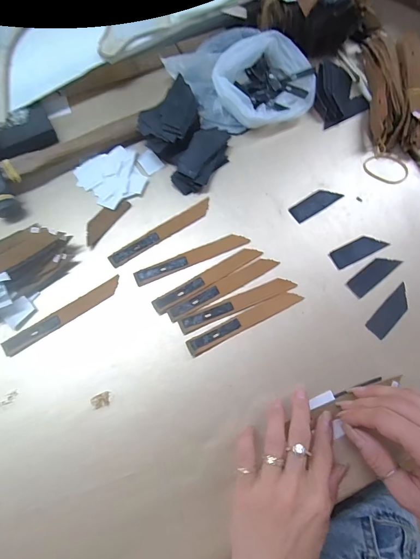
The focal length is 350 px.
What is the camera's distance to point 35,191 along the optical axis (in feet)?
1.25

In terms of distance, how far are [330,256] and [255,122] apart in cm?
18.2

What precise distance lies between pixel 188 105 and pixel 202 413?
0.33 meters

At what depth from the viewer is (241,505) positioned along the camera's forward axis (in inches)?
10.87

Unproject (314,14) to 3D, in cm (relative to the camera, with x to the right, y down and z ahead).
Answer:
(12.3, -31.3, 41.0)

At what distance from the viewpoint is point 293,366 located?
1.099 feet

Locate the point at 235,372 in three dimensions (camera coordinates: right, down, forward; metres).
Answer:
(0.025, 0.091, 0.338)

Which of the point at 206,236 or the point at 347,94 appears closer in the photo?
the point at 206,236

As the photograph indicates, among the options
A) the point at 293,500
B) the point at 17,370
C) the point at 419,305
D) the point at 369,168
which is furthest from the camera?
the point at 369,168

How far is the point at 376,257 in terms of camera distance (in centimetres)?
37.9

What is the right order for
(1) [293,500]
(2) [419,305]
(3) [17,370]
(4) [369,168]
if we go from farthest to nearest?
1. (4) [369,168]
2. (2) [419,305]
3. (3) [17,370]
4. (1) [293,500]

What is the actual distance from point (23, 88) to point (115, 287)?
0.25 metres

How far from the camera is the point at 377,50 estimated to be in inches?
16.66

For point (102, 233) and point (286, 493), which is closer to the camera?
point (286, 493)

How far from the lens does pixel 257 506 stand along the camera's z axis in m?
0.27

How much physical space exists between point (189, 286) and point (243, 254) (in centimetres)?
6.8

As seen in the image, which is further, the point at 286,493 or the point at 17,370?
the point at 17,370

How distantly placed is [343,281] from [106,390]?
0.26 meters

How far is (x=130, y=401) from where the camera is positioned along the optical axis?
0.32 m

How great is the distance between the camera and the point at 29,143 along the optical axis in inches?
15.04

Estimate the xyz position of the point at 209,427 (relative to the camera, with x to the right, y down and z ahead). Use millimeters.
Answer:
(-1, 136, 319)

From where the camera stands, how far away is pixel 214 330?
1.141ft

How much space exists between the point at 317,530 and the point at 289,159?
36.5 centimetres
